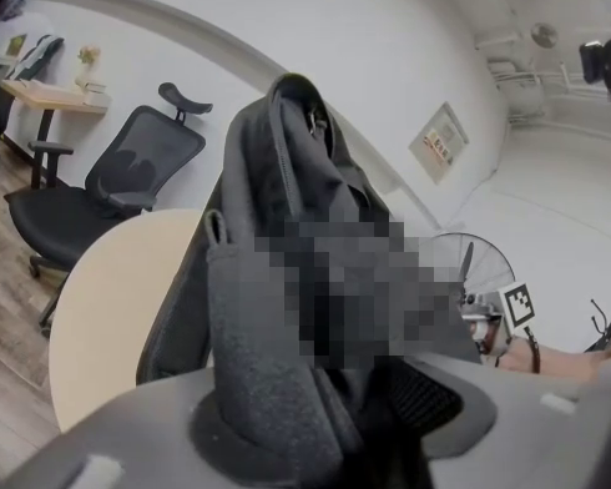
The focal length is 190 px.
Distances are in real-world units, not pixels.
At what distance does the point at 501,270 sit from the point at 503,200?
910 millimetres

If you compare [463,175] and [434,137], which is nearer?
[434,137]

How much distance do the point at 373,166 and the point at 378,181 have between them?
123 millimetres

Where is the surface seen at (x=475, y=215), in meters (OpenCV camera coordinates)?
(1.501, -0.298, 1.266)

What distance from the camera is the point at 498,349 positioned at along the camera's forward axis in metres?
0.145

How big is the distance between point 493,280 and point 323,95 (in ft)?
4.879

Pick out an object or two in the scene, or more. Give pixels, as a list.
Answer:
- padded strap (263, 381)

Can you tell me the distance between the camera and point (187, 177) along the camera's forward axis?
1152mm

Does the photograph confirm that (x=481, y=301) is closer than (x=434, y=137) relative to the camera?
Yes

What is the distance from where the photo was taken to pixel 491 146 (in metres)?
1.209

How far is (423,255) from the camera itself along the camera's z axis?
1051 millimetres

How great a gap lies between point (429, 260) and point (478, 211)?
901 mm

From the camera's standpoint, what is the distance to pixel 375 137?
3.596 ft

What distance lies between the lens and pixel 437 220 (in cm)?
142.3

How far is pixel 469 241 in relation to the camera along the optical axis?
862 mm

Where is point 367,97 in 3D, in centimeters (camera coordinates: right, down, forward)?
(35.3, -94.1, 99.2)

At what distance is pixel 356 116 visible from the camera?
3.384 ft

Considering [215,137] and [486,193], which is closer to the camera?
[215,137]
